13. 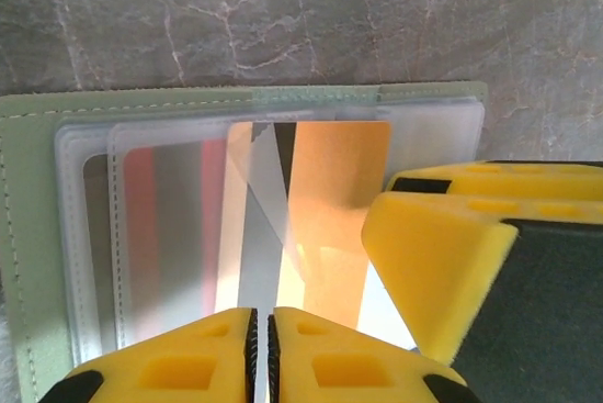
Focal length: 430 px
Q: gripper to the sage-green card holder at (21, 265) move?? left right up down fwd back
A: 5.2 centimeters left; 1.3 centimeters up; 0.4 centimeters forward
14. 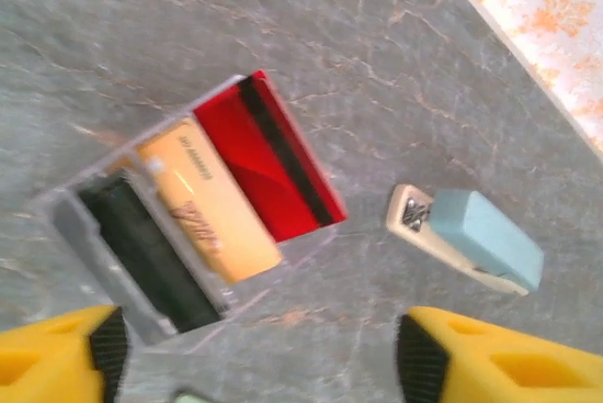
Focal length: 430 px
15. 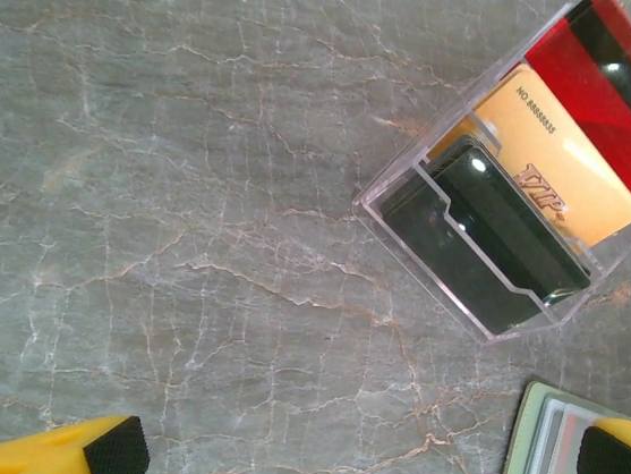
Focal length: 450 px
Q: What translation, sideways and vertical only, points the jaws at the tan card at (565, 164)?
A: 9.1 centimeters right; 2.9 centimeters up
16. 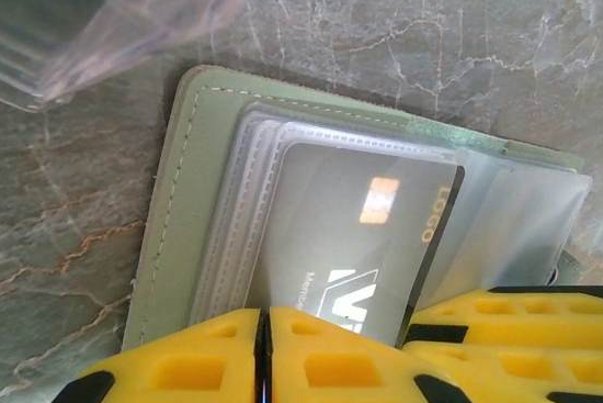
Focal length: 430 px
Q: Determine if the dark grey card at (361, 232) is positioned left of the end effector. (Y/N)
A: N
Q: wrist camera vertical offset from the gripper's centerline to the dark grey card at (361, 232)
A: 1.4 centimeters up
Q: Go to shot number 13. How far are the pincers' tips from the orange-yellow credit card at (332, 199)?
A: 4.7 centimeters
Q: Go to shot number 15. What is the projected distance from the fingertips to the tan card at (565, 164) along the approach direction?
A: 13.5 centimeters
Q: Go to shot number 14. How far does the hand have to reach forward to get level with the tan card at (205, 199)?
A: 12.1 centimeters
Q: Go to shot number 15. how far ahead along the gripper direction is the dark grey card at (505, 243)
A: 12.1 centimeters
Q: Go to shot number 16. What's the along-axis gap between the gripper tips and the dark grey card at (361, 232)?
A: 1.5 centimeters
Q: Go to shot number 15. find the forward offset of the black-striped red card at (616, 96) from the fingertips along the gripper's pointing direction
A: 14.7 centimeters
